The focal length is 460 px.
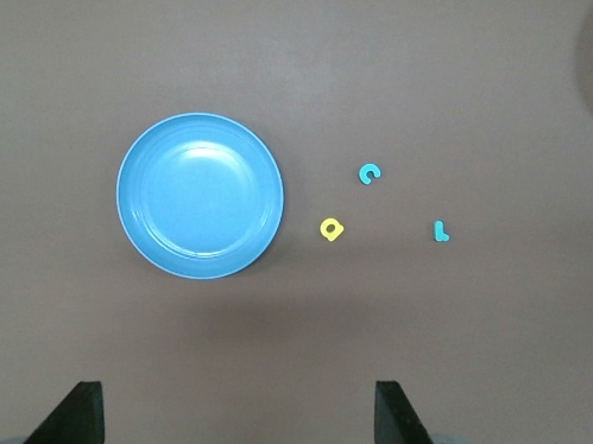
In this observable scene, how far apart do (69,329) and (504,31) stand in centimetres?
64.7

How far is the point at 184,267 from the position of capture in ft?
1.831

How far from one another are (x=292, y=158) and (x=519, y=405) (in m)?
0.437

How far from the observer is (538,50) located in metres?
0.545

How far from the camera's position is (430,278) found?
585 mm

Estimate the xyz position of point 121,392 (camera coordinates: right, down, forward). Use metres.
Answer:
(-0.232, 0.227, 0.599)

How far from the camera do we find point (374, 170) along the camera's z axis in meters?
0.559

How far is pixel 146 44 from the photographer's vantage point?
20.83 inches

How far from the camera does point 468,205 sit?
1.876 feet

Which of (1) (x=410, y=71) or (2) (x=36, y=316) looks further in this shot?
(2) (x=36, y=316)

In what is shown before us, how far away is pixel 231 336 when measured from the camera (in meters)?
0.590

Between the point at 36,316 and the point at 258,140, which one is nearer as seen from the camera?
the point at 258,140

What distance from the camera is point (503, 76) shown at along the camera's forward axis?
0.548m

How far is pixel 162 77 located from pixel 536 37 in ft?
1.439

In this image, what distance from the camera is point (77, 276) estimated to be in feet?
1.876

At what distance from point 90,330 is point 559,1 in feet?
2.269

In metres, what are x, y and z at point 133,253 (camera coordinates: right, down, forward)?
(-0.205, 0.040, 0.569)

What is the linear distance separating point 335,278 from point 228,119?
0.768 feet

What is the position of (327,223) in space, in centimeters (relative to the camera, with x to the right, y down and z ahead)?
(3.7, 0.2, 56.7)

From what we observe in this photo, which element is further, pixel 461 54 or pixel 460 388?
pixel 460 388

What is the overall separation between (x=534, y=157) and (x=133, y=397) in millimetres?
590
